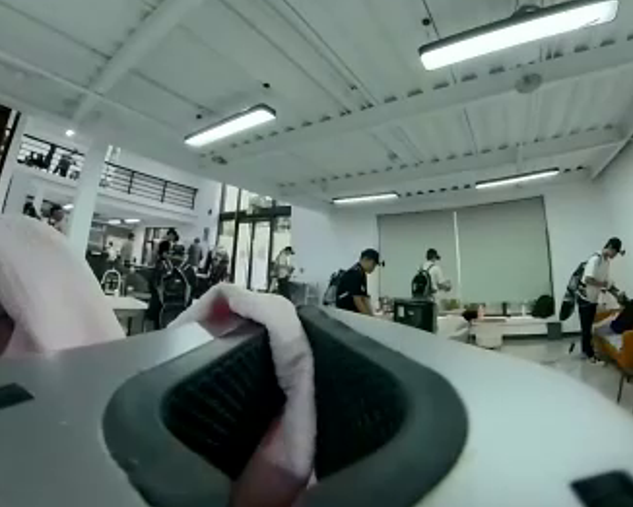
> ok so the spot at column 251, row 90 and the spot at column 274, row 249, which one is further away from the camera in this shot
The spot at column 274, row 249.
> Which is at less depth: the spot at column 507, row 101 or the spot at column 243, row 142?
The spot at column 507, row 101.
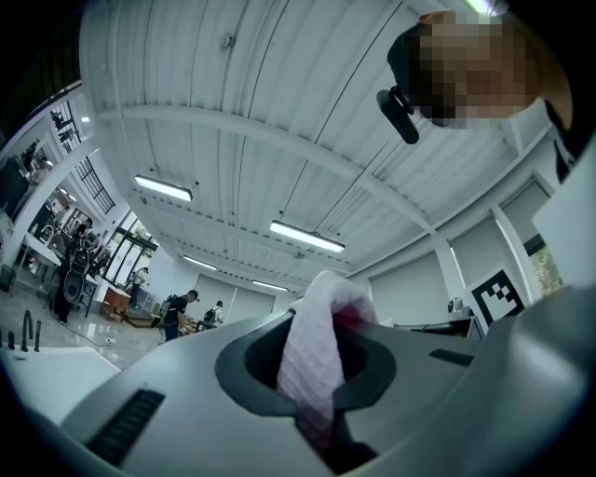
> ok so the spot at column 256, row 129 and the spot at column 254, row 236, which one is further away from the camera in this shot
The spot at column 254, row 236.
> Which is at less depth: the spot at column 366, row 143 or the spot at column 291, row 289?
The spot at column 366, row 143.
